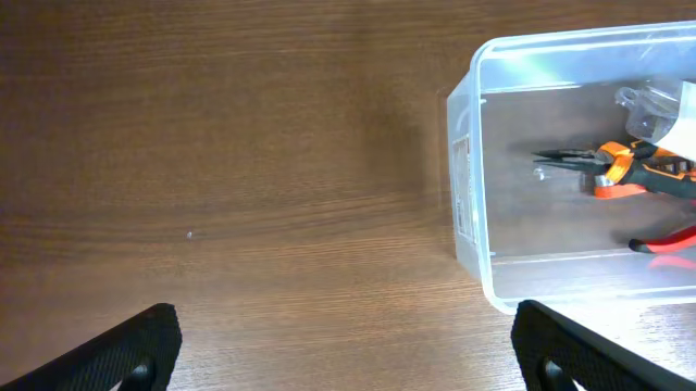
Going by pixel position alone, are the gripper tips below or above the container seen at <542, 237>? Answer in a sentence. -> In the image, the gripper tips are below the container seen at <542, 237>.
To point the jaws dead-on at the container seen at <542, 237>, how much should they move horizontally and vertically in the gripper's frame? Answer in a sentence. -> In the tool frame, pointing the fingers straight at the container seen at <542, 237> calls for a shift of 18.2 centimetres to the right and 10.8 centimetres down.
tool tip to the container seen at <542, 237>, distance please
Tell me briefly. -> Looks like 29.9 centimetres.
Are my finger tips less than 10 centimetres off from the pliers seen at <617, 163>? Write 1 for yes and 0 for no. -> 0
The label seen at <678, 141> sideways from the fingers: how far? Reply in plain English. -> 26.7 centimetres to the right to line up with the label seen at <678, 141>.
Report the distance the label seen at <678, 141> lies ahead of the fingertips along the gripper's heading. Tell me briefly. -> 20.4 centimetres more.
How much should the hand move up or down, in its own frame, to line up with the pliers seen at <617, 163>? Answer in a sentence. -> In the gripper's frame, the vertical correction needed to align with the pliers seen at <617, 163> is 3.5 centimetres down.
